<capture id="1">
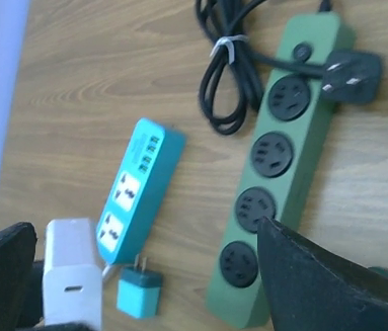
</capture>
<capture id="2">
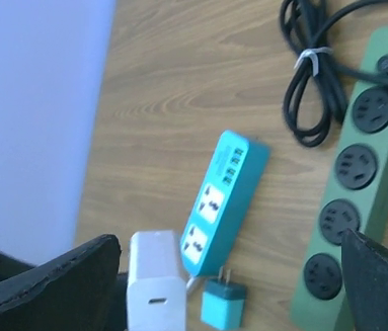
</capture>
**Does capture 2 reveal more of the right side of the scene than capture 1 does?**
No.

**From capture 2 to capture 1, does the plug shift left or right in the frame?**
Left.

